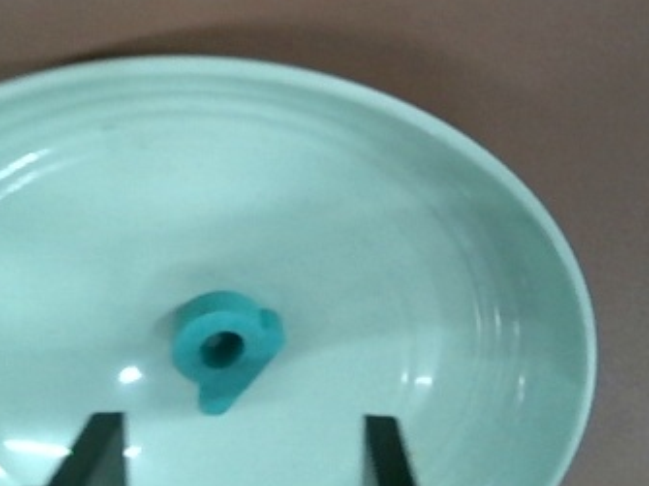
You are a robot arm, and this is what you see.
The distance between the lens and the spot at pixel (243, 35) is 15.0 cm.
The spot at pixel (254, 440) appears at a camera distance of 21.2 cm.
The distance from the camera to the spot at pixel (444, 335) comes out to 19.8 cm.
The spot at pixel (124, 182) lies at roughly 16.0 cm from the camera.
